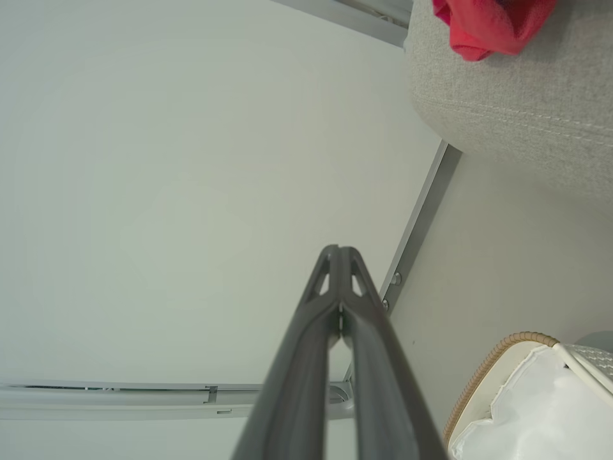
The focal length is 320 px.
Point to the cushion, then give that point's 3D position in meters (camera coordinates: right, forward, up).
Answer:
(591, 115), at (0.148, 0.147, 0.060)

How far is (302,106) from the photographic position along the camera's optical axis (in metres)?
0.614

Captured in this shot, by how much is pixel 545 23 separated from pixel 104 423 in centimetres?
106.7

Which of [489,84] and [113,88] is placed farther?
[113,88]

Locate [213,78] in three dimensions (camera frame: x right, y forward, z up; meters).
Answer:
(-0.167, 0.571, 0.274)

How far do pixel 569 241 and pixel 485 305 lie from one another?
7.99 inches

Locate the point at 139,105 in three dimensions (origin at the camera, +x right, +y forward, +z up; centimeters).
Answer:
(-29.9, 57.4, 22.4)

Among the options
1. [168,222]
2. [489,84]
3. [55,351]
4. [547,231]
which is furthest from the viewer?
[55,351]

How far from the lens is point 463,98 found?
0.825 feet

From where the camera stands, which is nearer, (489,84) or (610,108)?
(610,108)

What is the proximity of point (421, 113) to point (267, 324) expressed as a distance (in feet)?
2.227

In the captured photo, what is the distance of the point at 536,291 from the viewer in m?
0.491

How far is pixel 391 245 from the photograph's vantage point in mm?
793

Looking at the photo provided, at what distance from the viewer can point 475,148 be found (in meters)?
0.288

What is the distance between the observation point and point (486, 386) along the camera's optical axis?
0.407 meters

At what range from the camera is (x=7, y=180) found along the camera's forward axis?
0.598 metres

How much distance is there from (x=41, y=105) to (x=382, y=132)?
0.630 metres

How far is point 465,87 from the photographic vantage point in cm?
24.4
